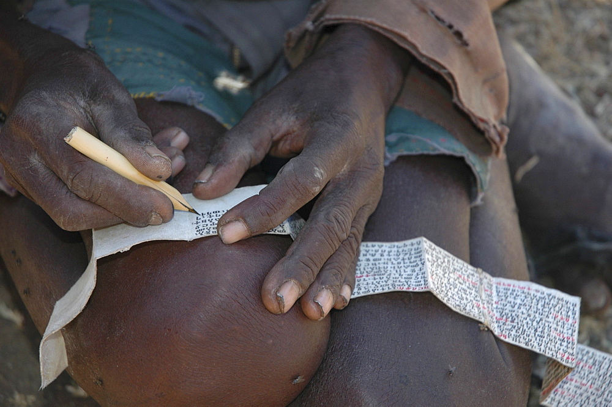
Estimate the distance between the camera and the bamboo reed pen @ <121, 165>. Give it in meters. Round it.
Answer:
Approx. 0.50 m.
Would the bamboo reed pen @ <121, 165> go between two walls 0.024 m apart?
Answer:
Yes.
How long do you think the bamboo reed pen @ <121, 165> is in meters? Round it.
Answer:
Approx. 0.09 m.
